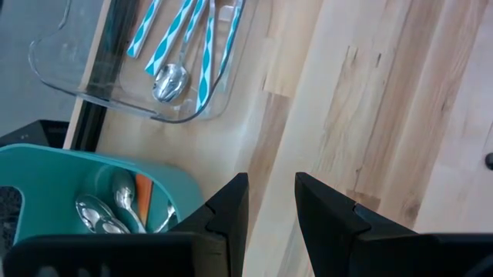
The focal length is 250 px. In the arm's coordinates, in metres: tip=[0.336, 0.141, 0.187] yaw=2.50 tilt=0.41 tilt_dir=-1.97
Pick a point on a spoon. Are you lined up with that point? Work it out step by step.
Spoon: at (124, 187)
Spot straight below the gripper: (275, 164)
Offset right in the image ~ -0.186 m
Offset up in the image ~ -0.027 m
Image right, in the arm's axes = (cos(yaw), sin(yaw)) = (cos(2.50), sin(2.50)) = (-0.801, 0.598)
Image up, in the arm's axes = (-sin(yaw), cos(yaw)) = (-0.598, -0.801)
Move = offset right * image right + offset up * image up = -0.186 * (-0.801, 0.598) + (-0.027) * (-0.598, -0.801) = (0.165, -0.090) m
New position = tip + move = (0.336, 0.141) + (0.165, -0.090) = (0.501, 0.051) m
Length of the move = sqrt(0.165**2 + (-0.090)**2) = 0.188 m
Lined up (within 0.02 m)? 0.188 >= 0.02, so no
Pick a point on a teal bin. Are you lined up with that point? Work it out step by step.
Teal bin: at (54, 174)
Spot straight below the gripper: (275, 164)
Offset right in the image ~ -0.235 m
Offset up in the image ~ -0.007 m
Image right, in the arm's axes = (cos(yaw), sin(yaw)) = (cos(2.50), sin(2.50)) = (-0.801, 0.598)
Image up, in the arm's axes = (-sin(yaw), cos(yaw)) = (-0.598, -0.801)
Move = offset right * image right + offset up * image up = -0.235 * (-0.801, 0.598) + (-0.007) * (-0.598, -0.801) = (0.192, -0.135) m
New position = tip + move = (0.336, 0.141) + (0.192, -0.135) = (0.528, 0.006) m
Length of the move = sqrt(0.192**2 + (-0.135)**2) = 0.235 m
Lined up (within 0.02 m)? 0.235 >= 0.02, so no
